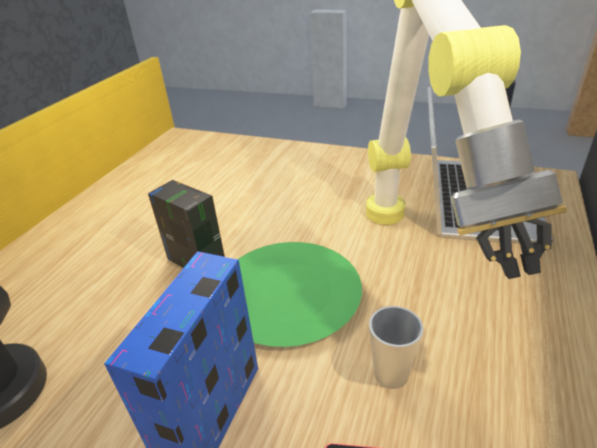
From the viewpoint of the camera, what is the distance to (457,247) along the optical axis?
0.859 m

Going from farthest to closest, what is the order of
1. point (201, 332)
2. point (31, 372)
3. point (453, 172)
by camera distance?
point (453, 172) > point (31, 372) > point (201, 332)

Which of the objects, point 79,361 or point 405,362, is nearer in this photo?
point 405,362

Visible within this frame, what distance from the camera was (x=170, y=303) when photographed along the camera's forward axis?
0.485m

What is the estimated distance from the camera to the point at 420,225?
92.4 cm

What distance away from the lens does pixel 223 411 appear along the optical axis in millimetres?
565

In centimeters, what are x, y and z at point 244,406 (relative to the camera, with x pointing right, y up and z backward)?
(-7.4, -25.0, -61.4)

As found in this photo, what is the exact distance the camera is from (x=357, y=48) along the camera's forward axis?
3570 millimetres

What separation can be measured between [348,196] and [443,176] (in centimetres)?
23.1

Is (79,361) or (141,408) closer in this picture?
(141,408)

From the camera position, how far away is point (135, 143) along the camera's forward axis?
4.180 ft

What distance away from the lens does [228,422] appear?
1.926 ft

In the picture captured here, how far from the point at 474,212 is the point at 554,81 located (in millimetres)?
3414

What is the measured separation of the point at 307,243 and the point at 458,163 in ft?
1.555

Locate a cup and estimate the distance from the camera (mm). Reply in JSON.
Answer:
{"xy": [392, 356], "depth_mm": 570}

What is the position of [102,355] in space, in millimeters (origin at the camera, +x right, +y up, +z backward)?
(-306, -205, -701)

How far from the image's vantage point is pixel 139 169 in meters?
1.203

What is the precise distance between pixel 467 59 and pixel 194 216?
49.2 centimetres
